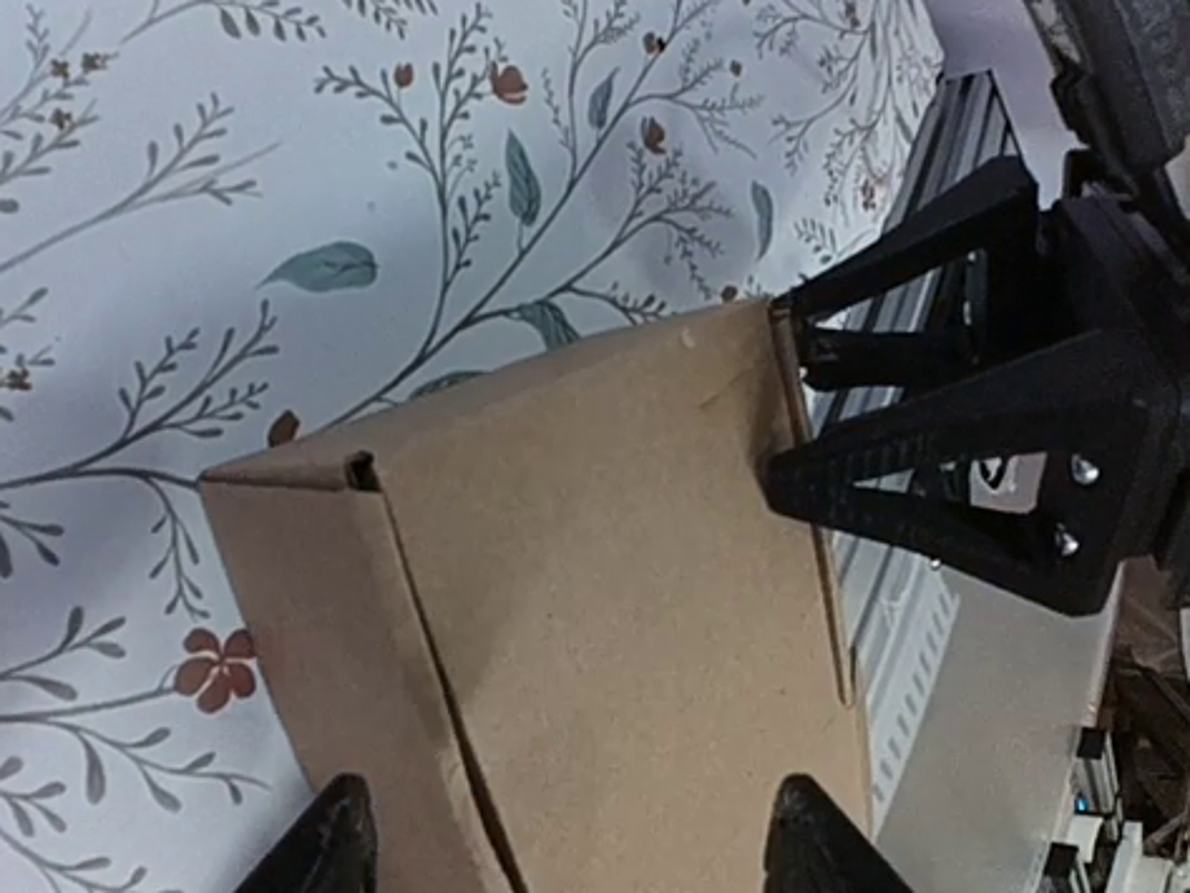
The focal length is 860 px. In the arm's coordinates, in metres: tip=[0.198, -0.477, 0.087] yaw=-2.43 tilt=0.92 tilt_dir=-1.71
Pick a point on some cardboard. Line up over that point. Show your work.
Cardboard: pixel (532, 604)
Where the gripper would land: (416, 758)
Error right in the picture ~ 0.017 m
Error up in the picture ~ 0.023 m
Picture right, in the arm's axes = (cos(yaw), sin(yaw)) = (cos(-2.43), sin(-2.43)) = (-0.757, -0.653)
Picture up, in the arm's axes = (-sin(yaw), cos(yaw)) = (0.653, -0.757)
Move = error right * picture right + error up * picture up = 0.017 * (-0.757, -0.653) + 0.023 * (0.653, -0.757) = (0.002, -0.029) m
New position = tip + move = (0.198, -0.477) + (0.002, -0.029) = (0.200, -0.506) m
Length of the move = sqrt(0.002**2 + (-0.029)**2) = 0.029 m
Lined up before moving (within 0.02 m)? 0.029 >= 0.02, so no
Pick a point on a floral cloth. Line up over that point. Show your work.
Floral cloth: pixel (217, 122)
Where the gripper would land: (416, 758)
Error right in the picture ~ -0.015 m
Error up in the picture ~ 0.111 m
Picture right, in the arm's axes = (cos(yaw), sin(yaw)) = (cos(-2.43), sin(-2.43)) = (-0.757, -0.653)
Picture up, in the arm's axes = (-sin(yaw), cos(yaw)) = (0.653, -0.757)
Move = error right * picture right + error up * picture up = -0.015 * (-0.757, -0.653) + 0.111 * (0.653, -0.757) = (0.084, -0.074) m
New position = tip + move = (0.198, -0.477) + (0.084, -0.074) = (0.282, -0.551) m
Length of the move = sqrt(0.084**2 + (-0.074)**2) = 0.112 m
Lined up before moving (within 0.02 m)? 0.112 >= 0.02, so no
